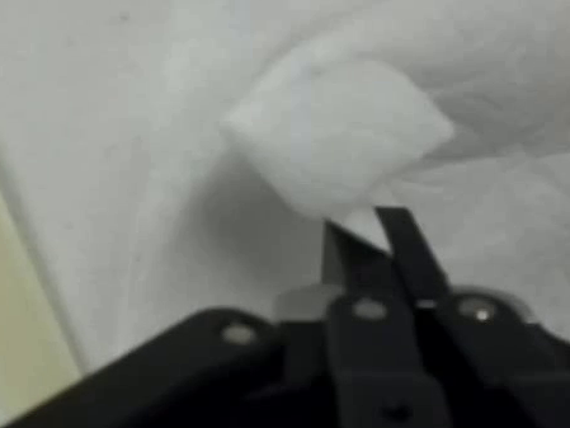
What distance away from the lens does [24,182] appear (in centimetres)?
15.8

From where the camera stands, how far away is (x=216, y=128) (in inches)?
6.75

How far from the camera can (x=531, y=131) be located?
16.3 centimetres

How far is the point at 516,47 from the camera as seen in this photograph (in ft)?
0.51

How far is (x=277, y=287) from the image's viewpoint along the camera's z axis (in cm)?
19.2

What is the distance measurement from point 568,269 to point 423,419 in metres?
0.08

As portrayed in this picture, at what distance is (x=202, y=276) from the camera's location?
182mm

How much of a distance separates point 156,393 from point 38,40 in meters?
0.07

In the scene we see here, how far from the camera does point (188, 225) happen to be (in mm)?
177

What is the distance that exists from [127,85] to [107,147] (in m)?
0.01

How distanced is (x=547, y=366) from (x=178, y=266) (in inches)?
3.23

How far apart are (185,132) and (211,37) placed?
0.71 inches

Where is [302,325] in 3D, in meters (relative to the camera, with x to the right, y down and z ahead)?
(0.002, 0.016, 0.136)

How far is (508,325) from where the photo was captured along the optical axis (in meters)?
0.13

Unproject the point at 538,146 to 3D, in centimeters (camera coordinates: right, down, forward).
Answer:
(4.3, -1.2, 16.4)

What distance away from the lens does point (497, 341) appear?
0.408 feet

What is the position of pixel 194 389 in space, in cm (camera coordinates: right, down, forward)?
(-1.1, 2.0, 10.9)
